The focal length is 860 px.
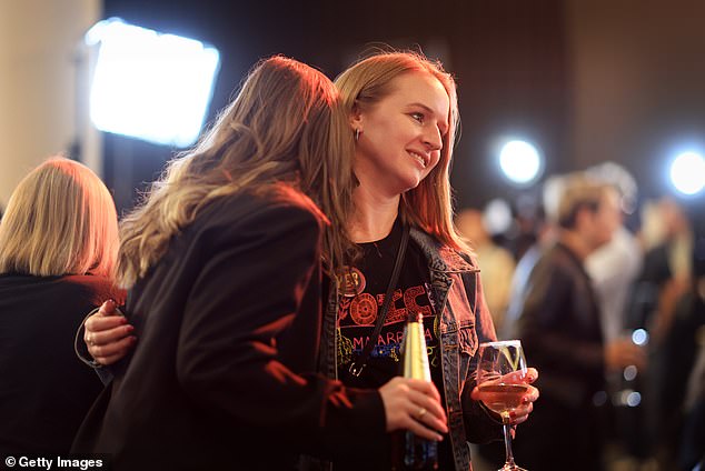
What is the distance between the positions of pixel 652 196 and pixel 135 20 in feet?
22.3

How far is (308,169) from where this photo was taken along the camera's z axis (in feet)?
6.20

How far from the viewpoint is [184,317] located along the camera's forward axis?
1.67 metres

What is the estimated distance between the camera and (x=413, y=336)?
5.90 ft

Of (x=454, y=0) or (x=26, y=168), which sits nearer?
(x=26, y=168)

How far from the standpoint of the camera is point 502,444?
4406mm

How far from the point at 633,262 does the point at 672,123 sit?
429 cm

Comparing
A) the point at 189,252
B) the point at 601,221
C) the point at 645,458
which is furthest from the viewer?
the point at 645,458

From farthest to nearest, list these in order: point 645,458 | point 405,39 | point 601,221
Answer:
point 405,39, point 645,458, point 601,221

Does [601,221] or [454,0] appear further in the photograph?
[454,0]

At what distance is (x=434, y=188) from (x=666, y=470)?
422 centimetres

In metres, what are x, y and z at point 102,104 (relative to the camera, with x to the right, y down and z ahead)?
(-1.33, -0.70, 4.59)

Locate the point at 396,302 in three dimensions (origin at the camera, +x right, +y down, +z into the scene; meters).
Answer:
(0.11, 0.16, 2.11)

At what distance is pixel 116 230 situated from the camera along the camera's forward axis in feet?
8.20

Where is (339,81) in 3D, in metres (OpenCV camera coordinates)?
(-0.03, -0.41, 2.29)

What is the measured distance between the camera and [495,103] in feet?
33.2

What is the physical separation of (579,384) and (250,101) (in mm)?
3034

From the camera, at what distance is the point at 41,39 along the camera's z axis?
5191mm

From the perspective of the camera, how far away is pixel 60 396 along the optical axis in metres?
2.26

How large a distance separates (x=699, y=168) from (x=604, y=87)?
1496 millimetres

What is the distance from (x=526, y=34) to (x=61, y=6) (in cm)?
594

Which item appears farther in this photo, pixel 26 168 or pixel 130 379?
pixel 26 168

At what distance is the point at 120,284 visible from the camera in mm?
1966
